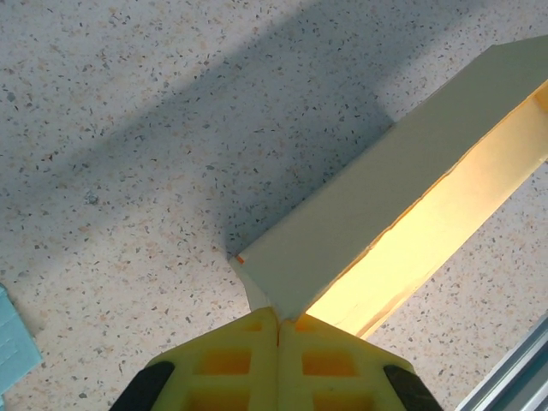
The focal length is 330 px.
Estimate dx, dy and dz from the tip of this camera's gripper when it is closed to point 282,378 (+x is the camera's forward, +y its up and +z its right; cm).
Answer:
(-3.4, 0.3, 0.0)

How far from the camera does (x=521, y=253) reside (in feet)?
0.873

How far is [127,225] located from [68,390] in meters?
0.102

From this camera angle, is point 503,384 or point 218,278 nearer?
point 218,278

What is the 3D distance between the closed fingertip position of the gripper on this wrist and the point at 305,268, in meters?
0.018

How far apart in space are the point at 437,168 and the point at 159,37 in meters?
0.184

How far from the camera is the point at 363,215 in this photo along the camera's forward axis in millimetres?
107

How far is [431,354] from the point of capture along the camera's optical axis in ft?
0.812

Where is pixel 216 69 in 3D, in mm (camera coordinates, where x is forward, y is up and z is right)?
(214, 87, -37)

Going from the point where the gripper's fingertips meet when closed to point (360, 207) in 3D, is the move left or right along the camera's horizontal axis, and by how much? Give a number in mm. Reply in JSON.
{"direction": "right", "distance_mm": 28}

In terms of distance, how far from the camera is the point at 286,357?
66 millimetres

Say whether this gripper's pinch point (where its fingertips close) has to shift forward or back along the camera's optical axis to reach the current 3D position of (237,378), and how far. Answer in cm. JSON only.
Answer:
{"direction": "back", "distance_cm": 3.4}

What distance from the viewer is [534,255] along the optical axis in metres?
0.269

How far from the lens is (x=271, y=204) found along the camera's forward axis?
22.2 cm

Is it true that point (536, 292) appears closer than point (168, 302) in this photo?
No

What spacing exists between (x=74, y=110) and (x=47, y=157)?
0.102 feet

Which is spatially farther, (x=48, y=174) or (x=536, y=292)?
(x=536, y=292)

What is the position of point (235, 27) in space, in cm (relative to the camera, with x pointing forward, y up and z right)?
(21.7, 11.6, -2.5)

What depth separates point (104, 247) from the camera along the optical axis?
19.9 cm

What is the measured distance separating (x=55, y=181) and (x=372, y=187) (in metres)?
0.180

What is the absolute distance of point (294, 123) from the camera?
22.6 cm

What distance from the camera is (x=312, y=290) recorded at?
8.7 centimetres

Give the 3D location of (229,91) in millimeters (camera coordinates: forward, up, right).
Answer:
(216, 74, -29)

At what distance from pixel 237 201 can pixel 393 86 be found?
142mm

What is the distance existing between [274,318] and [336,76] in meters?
0.196
